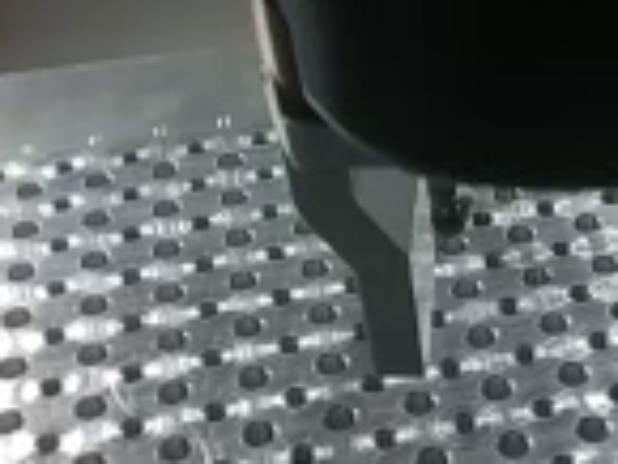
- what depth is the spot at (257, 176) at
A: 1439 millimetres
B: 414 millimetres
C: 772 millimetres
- B: 414 millimetres
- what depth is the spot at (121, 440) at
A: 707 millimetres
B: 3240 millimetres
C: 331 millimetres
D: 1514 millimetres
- C: 331 millimetres
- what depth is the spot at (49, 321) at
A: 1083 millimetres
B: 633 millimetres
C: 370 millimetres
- C: 370 millimetres
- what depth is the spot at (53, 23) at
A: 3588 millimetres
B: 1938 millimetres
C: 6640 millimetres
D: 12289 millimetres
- B: 1938 millimetres
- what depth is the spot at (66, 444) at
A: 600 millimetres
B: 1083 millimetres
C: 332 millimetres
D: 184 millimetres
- C: 332 millimetres
